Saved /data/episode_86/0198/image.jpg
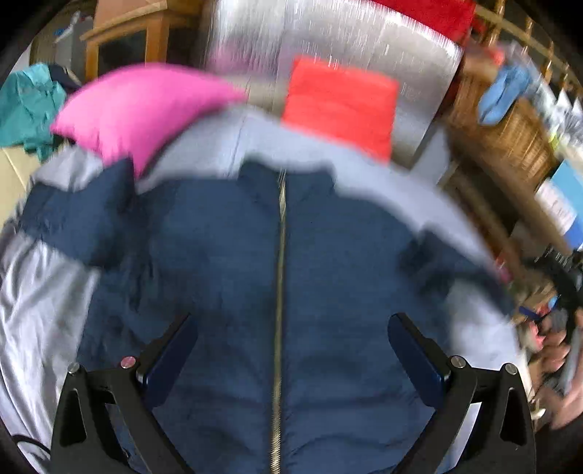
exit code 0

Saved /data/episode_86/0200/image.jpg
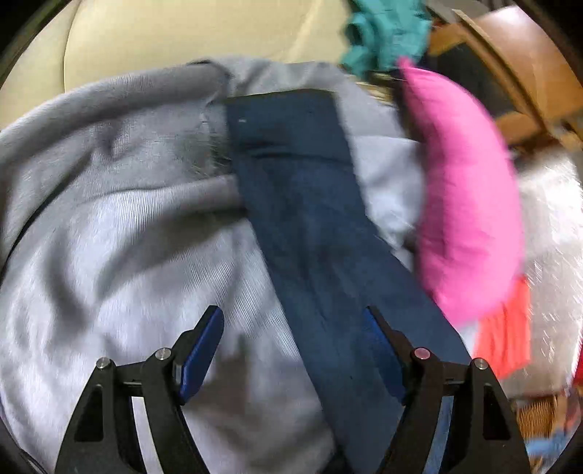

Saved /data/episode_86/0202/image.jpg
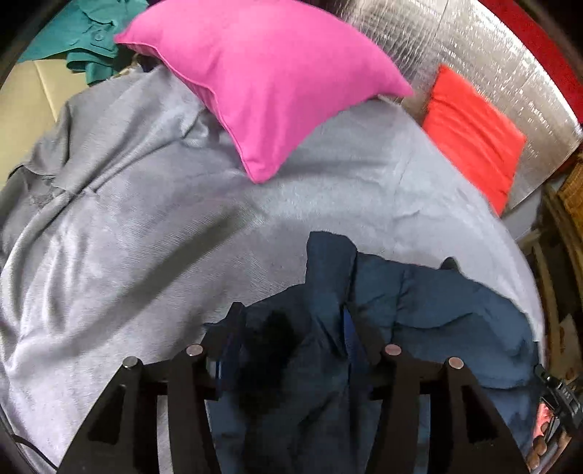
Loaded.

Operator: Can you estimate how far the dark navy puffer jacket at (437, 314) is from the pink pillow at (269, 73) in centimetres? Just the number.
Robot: 23.7
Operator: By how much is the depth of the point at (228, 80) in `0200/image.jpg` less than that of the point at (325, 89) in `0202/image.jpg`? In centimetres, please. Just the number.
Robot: 5.0
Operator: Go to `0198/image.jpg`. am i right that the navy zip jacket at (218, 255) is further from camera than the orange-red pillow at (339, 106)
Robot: no
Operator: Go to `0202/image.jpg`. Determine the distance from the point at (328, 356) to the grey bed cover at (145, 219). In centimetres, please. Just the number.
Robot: 19.3
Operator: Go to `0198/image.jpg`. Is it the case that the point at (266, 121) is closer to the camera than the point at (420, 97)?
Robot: yes
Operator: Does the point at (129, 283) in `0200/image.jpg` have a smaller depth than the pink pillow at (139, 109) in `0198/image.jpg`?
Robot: yes
